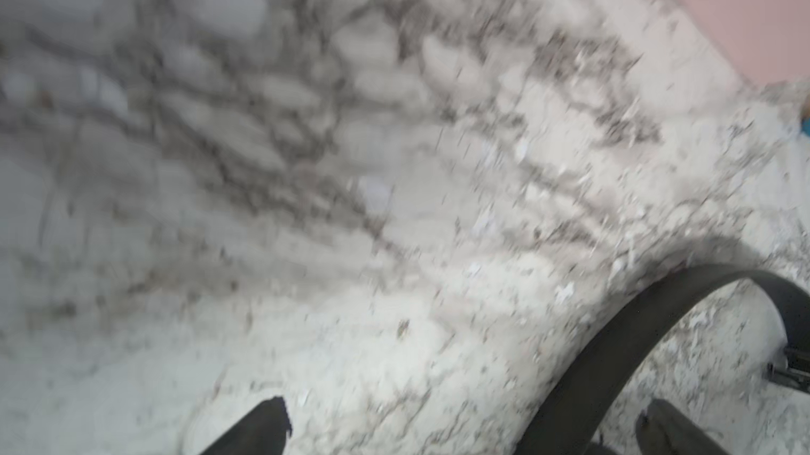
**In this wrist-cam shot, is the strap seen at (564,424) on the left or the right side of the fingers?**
I'm going with right.

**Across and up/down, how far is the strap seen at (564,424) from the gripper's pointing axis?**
Move 57 millimeters to the right and 91 millimeters down.

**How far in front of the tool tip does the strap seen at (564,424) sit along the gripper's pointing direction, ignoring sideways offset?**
Approximately 59 millimeters.

